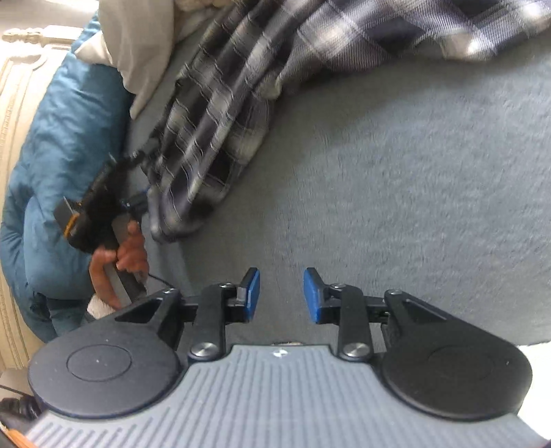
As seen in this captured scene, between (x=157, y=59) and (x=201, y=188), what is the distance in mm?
226

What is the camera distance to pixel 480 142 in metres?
0.105

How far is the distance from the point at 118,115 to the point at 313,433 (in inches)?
24.58

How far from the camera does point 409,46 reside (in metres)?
0.106

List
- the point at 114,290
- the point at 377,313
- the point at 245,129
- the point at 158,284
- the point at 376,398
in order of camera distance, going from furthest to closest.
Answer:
the point at 158,284 → the point at 114,290 → the point at 245,129 → the point at 377,313 → the point at 376,398

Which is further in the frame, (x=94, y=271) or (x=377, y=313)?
(x=94, y=271)

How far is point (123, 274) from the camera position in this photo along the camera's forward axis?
271 millimetres

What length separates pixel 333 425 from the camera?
39 millimetres

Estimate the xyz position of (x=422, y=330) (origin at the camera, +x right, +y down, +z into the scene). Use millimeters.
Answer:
(42, 28, 64)

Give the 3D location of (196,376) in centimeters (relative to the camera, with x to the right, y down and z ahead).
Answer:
(-2.0, 3.4, 5.2)

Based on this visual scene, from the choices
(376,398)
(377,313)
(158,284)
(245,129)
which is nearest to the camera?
(376,398)

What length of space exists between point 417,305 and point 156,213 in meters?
0.310

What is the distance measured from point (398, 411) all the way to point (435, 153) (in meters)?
0.137

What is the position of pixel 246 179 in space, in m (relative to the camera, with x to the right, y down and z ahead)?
(-0.032, -0.051, 0.232)

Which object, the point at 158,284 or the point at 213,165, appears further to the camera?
the point at 158,284

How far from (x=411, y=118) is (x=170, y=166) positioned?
26.3 centimetres

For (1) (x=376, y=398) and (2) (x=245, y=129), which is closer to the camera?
(1) (x=376, y=398)

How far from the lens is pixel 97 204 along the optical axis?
252mm

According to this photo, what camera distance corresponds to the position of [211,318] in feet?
0.253

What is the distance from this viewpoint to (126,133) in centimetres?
47.2

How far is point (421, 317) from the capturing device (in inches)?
3.00

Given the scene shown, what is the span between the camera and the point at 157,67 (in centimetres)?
28.0

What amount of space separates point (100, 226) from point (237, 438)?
31.9 cm
